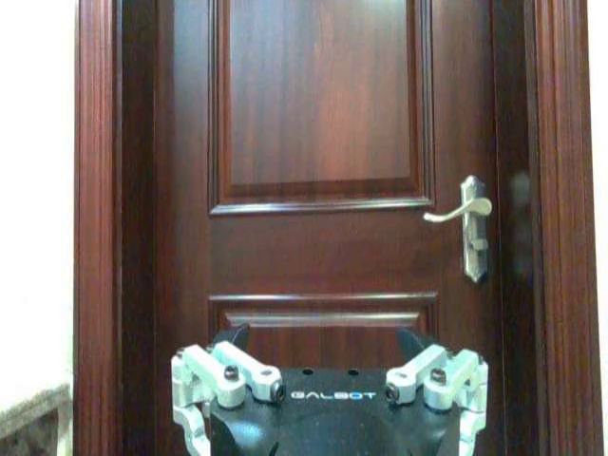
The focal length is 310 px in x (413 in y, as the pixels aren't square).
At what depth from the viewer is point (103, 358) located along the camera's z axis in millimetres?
507

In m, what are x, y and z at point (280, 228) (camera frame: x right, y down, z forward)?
(-0.057, 0.001, 0.600)

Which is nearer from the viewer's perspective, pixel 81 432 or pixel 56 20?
pixel 81 432

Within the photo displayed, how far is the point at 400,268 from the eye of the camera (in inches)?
22.77

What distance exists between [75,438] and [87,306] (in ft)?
0.542

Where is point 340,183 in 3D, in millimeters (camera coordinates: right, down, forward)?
(58, -63, 595)

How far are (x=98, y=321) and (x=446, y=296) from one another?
23.98 inches

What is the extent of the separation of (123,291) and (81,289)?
0.067 meters

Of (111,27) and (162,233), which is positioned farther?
(162,233)

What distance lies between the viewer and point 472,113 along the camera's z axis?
0.576 metres

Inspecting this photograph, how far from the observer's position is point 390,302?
57.8 centimetres

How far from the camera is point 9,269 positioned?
1.773 ft

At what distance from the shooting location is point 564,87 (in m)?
0.457

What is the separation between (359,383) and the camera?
13.1 centimetres

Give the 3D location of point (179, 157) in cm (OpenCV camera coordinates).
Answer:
(-26.3, -10.5, 61.8)

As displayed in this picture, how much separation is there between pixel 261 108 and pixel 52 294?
17.53 inches

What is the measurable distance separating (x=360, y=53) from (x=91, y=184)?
1.690 feet

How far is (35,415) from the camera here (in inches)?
17.53

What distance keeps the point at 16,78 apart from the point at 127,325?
1.314ft

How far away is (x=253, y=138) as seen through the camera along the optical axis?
0.612 metres

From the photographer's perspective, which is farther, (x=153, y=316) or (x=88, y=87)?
(x=153, y=316)
